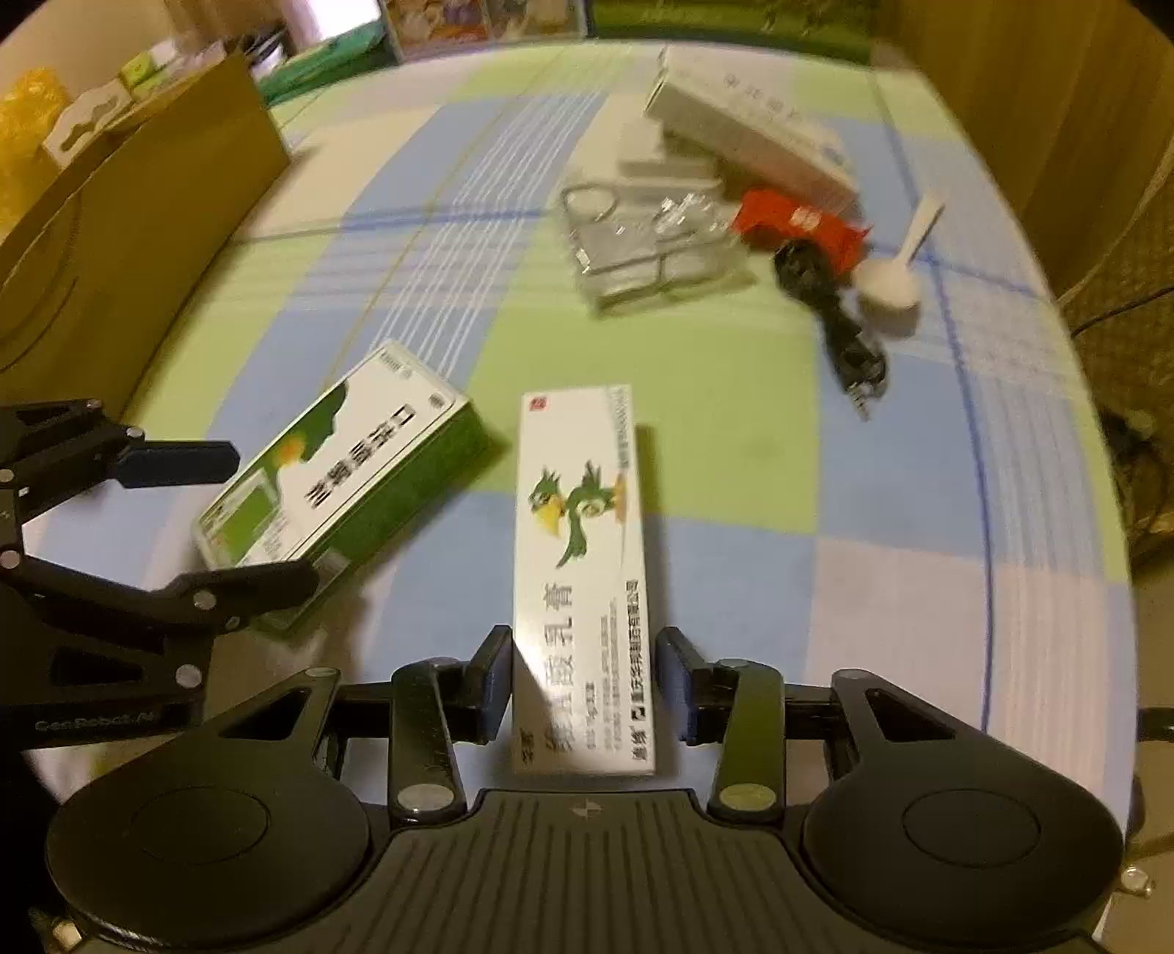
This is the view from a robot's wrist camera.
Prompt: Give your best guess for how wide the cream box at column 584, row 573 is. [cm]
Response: 3 cm

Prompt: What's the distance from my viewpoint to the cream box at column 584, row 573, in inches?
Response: 6 in

